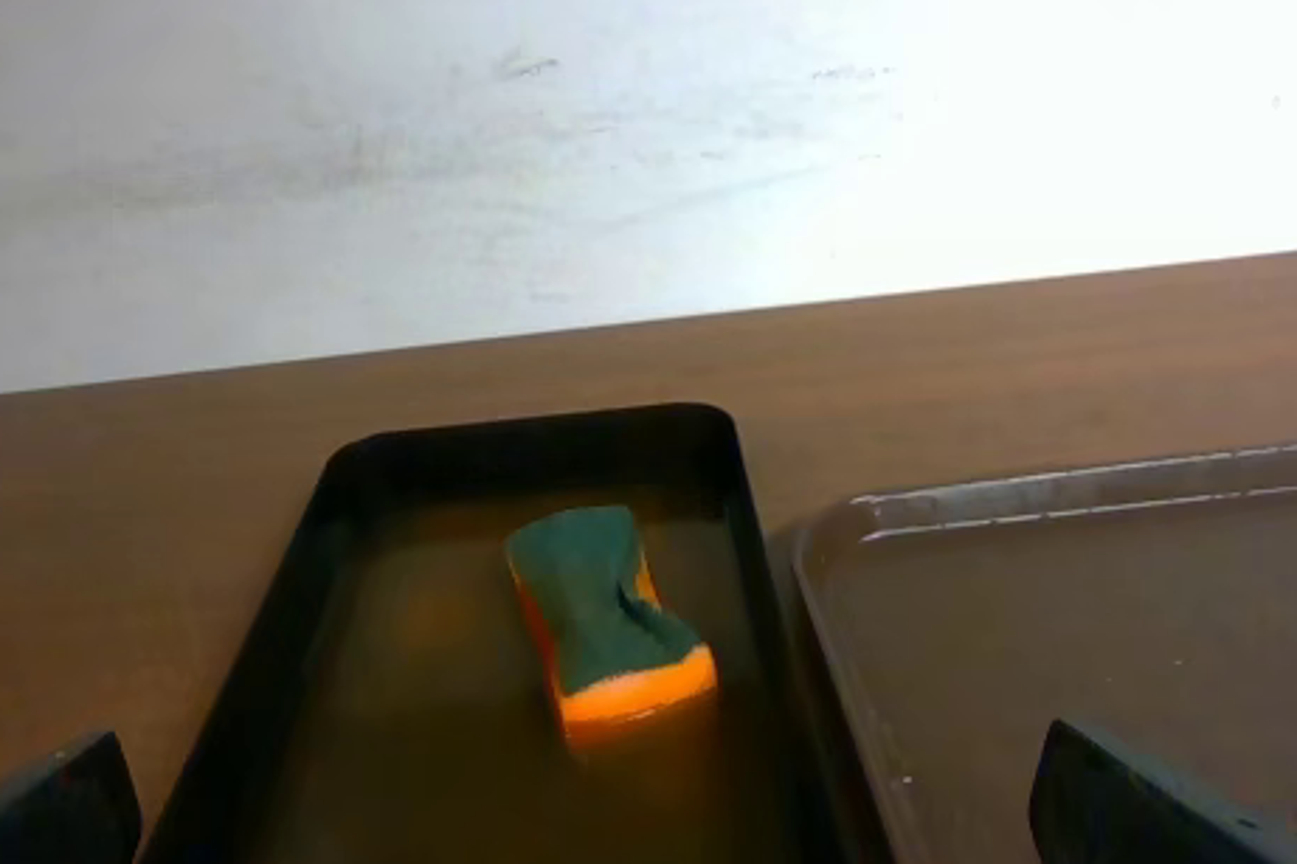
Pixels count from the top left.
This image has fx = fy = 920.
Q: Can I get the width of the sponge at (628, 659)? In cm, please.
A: About 4.8 cm across.
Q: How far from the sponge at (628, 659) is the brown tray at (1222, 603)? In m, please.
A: The distance is about 0.222 m.
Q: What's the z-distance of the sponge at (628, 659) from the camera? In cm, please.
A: The camera is 30.6 cm from the sponge at (628, 659).
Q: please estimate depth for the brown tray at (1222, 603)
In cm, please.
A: Roughly 33.3 cm from the viewpoint.
